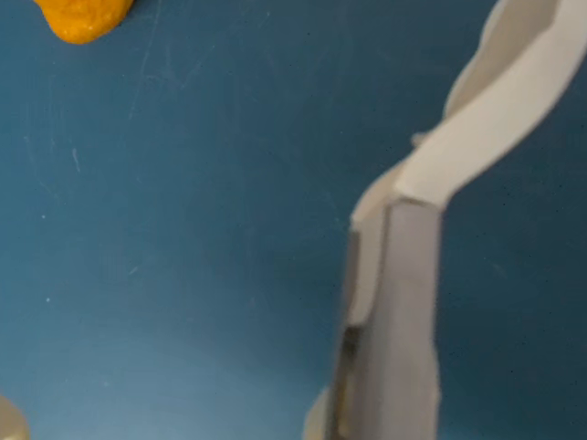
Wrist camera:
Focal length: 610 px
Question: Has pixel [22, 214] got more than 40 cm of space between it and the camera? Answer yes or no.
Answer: no

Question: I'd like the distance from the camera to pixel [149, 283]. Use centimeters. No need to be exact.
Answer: Roughly 16 cm from the viewpoint.

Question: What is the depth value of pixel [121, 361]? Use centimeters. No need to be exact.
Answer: I'd estimate 16 cm.

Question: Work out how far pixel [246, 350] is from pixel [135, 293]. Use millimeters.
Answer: I'd say 33 mm.

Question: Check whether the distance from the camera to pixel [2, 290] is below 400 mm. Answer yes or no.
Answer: yes

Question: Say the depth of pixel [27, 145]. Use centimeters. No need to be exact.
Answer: That's 17 cm.

